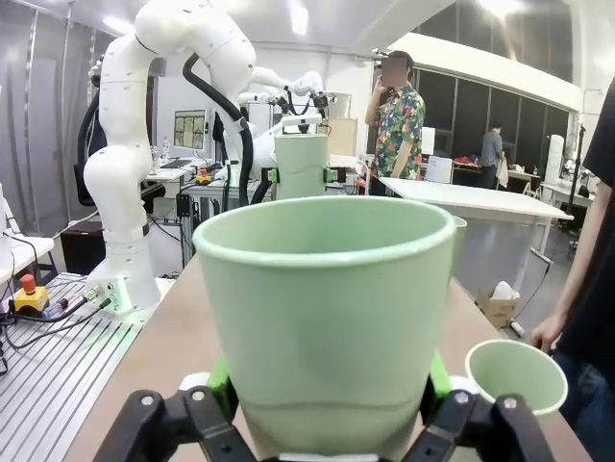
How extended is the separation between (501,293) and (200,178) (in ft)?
7.477

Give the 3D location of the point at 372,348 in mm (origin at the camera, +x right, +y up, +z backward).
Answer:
(15, -25, -77)

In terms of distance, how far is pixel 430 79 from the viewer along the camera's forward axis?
502.6cm

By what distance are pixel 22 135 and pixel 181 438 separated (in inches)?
151.13

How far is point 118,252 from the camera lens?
731 millimetres

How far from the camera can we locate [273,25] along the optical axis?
155.35 inches

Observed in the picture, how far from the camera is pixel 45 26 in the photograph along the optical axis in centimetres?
230.5

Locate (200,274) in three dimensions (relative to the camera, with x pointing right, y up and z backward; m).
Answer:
(-0.226, -0.066, -0.704)

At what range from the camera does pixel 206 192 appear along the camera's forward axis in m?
2.217

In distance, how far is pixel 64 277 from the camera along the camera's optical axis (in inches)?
34.72

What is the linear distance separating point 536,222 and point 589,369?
160.3 centimetres

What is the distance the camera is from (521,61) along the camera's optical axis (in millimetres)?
4490

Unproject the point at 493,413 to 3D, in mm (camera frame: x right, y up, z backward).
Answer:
(57, -52, -86)

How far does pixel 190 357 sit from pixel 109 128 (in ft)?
1.727

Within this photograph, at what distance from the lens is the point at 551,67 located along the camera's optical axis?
4.403 metres

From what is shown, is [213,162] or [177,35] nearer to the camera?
[177,35]

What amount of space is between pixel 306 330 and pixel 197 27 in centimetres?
70.1

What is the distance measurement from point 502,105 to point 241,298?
6442 millimetres

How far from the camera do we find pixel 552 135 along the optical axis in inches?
196.31

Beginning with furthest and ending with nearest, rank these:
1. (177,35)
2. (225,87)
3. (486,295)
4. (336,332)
(486,295)
(225,87)
(177,35)
(336,332)

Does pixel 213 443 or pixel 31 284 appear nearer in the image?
pixel 213 443

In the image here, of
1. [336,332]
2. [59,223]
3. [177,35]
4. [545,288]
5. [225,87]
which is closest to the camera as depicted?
[336,332]

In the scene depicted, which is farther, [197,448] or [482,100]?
[482,100]
